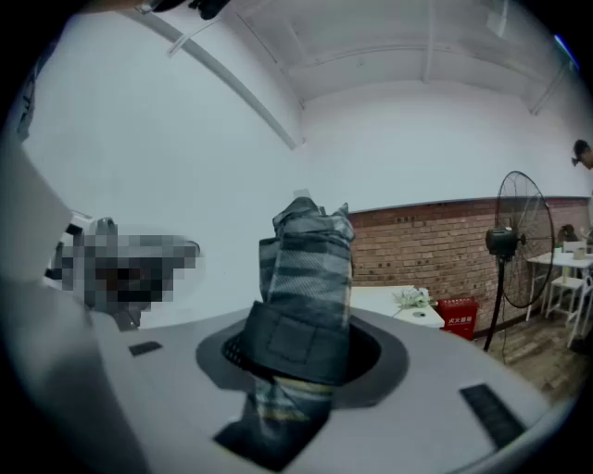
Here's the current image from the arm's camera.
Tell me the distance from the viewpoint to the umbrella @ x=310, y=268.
2.7 in
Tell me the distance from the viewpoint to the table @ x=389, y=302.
27.9 in
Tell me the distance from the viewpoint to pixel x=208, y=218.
20.4 in
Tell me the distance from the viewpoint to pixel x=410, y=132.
38.5 in
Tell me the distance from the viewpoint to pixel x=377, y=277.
47.8 in
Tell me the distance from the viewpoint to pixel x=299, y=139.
55.4 in
